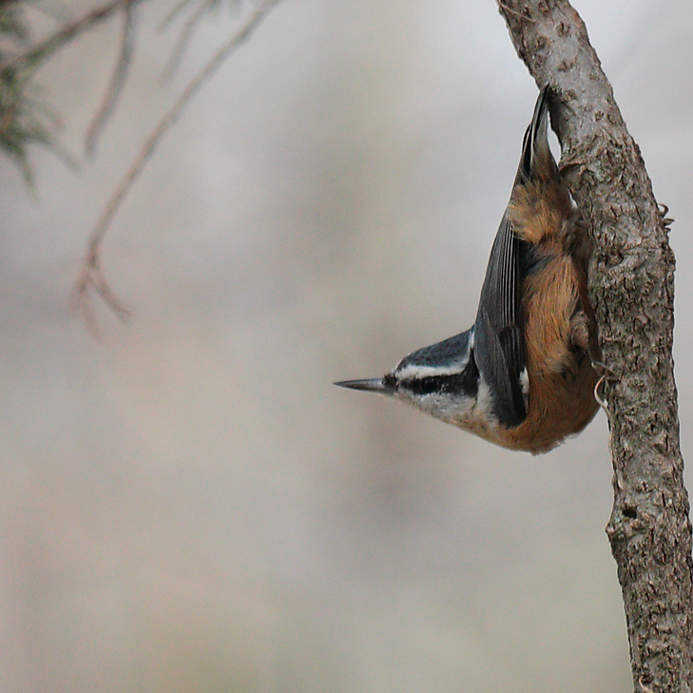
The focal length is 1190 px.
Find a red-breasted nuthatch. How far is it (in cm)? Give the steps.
Location: (519, 322)
Endpoints: (484, 439), (554, 92)
Apparent span = sqrt((554 - 484)^2 + (439 - 92)^2) = 354 px
Physical span ≈ 8.3 cm
Distance = focal length * physical span / apparent span = 1190 * 8.3 / 354 = 27.9 cm
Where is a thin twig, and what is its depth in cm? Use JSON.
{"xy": [53, 39], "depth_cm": 35.4}
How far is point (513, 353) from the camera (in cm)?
28.3
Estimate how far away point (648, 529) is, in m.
0.198
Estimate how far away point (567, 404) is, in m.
0.282
